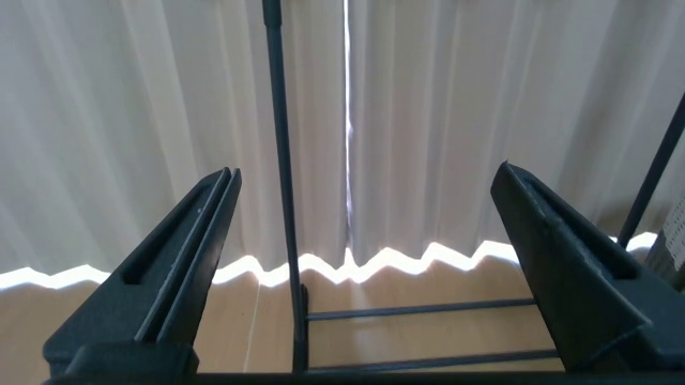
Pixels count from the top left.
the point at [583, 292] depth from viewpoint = 12.8 centimeters
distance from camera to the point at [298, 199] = 100.9 centimeters
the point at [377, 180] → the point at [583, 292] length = 85.3 centimeters
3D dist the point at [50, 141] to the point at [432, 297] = 111.2 centimeters
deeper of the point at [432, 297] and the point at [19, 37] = The point at [432, 297]
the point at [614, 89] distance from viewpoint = 86.4 centimeters
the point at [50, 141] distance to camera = 88.6 centimeters
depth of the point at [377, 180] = 97.8 centimeters
